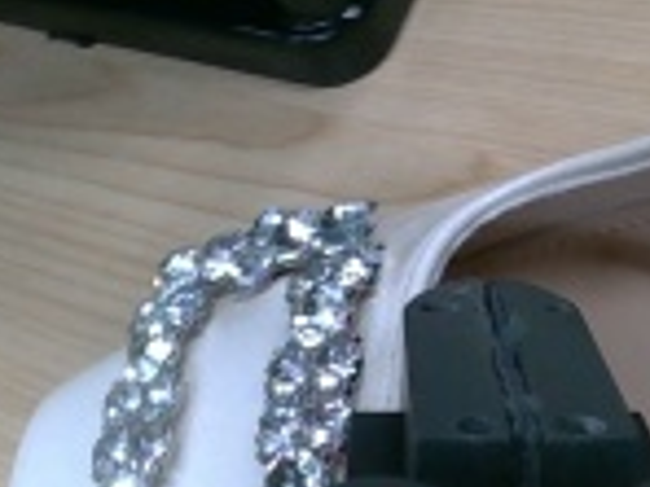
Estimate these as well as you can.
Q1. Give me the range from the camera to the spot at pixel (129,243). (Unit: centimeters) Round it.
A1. 18 centimeters

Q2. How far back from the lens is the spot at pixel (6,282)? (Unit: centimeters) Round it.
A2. 19 centimeters

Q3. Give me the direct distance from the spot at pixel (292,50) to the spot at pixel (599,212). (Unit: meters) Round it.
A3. 0.07 meters

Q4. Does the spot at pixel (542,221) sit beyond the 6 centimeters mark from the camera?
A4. yes

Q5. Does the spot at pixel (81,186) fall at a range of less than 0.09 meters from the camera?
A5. no

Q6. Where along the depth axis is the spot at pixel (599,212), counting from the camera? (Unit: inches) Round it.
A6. 6 inches

